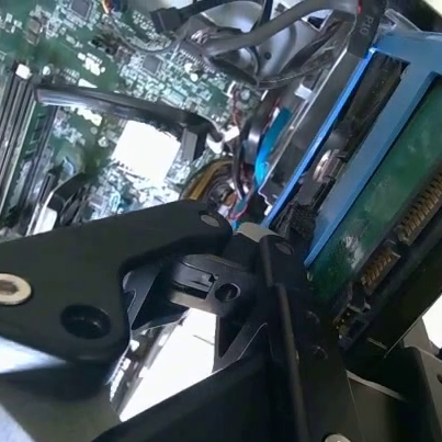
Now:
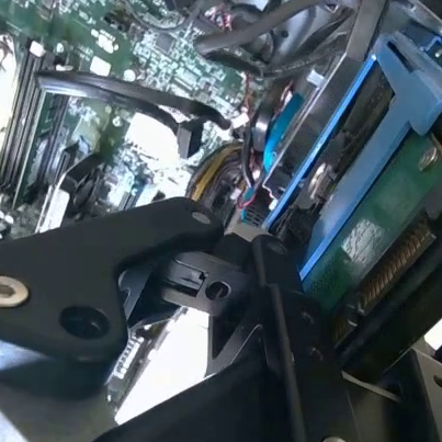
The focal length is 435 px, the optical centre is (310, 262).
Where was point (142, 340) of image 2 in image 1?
[128, 362]
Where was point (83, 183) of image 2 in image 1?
[70, 202]
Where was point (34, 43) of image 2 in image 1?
[21, 66]
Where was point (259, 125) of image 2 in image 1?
[251, 137]
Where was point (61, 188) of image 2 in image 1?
[49, 206]
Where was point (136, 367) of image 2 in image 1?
[123, 392]
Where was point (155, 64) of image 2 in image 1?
[141, 85]
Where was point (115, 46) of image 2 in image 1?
[102, 69]
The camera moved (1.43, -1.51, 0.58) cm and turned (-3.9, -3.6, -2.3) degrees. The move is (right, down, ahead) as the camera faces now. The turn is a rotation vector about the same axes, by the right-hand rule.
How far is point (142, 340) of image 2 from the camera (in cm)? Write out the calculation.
Same point in image 1: (128, 362)
Lens distortion: small
Corrected for the turn = (128, 362) rotated by (3.9, 3.6, 2.3) degrees = (158, 323)
Parallax in y = 323 - 340 = -17 px
Pixels from centre = 323 - 262 = 61 px
Depth = (focal length × move down - pixels from centre × move ahead) / parallax = (435 × (-1.51) - 61 × 0.58) / (-17) = (-656.85 - 35.38) / (-17) = -692.23 / (-17) = 40.7 cm
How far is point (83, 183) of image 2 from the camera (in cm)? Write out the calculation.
Same point in image 1: (70, 202)
Lens distortion: small
Corrected for the turn = (70, 202) rotated by (3.9, 3.6, 2.3) degrees = (105, 165)
Parallax in x = 105 - 83 = 22 px
Pixels from centre = 105 - 310 = -205 px
Depth = (focal length × move right - pixels from centre × move ahead) / parallax = (435 × 1.43 - (-205) × 0.58) / 22 = (622.05 - (-118.9)) / 22 = 740.95 / 22 = 33.7 cm
